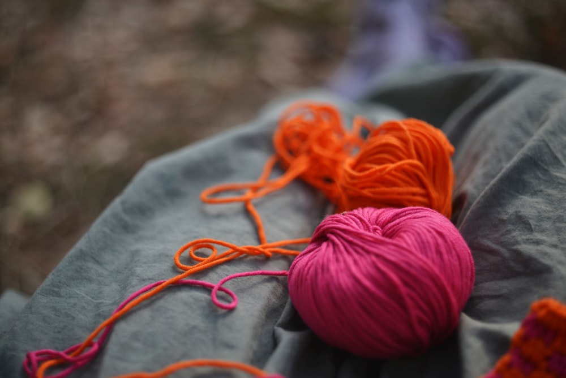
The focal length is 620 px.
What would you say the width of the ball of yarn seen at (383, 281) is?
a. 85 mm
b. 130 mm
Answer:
a
